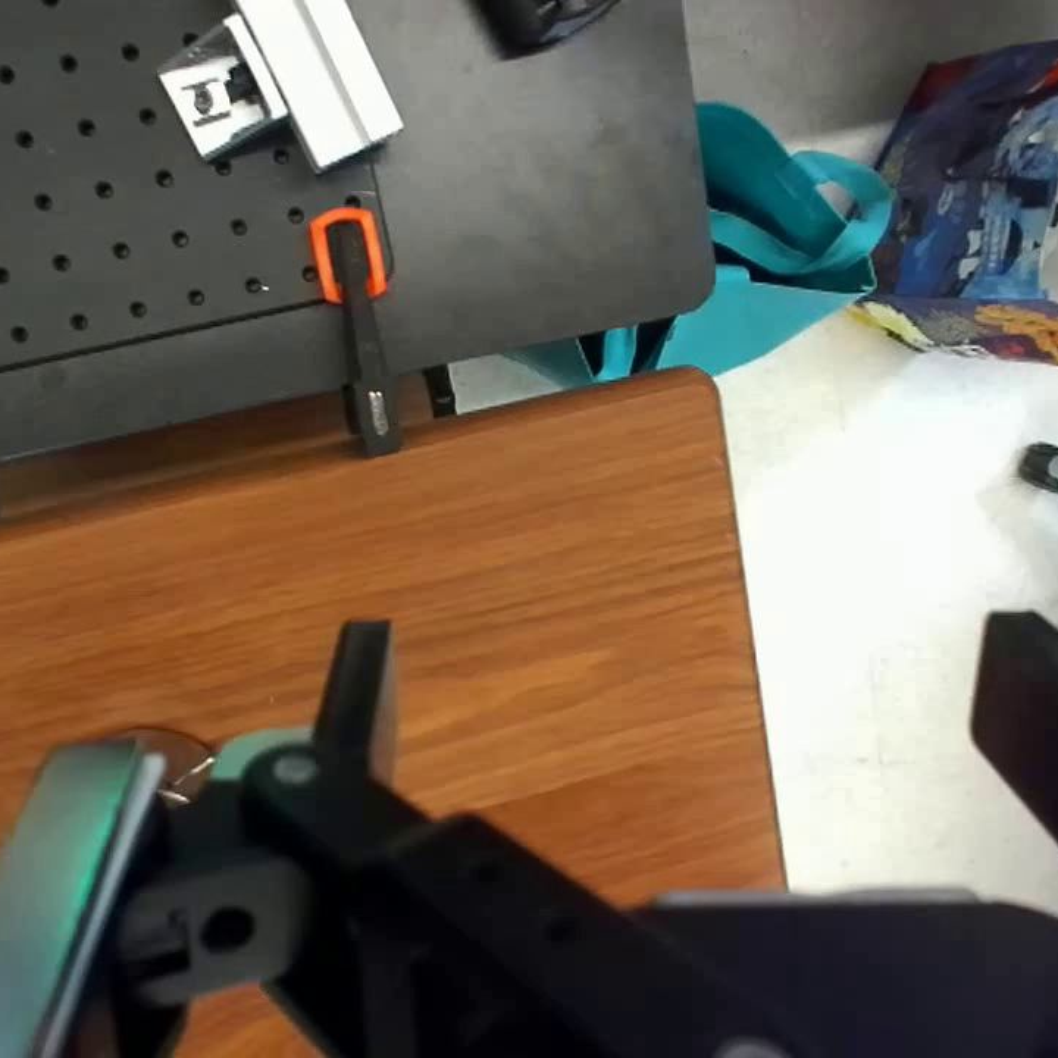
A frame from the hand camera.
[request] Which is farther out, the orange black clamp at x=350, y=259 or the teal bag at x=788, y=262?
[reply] The teal bag.
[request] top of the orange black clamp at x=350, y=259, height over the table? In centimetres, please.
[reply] 1.7 cm.
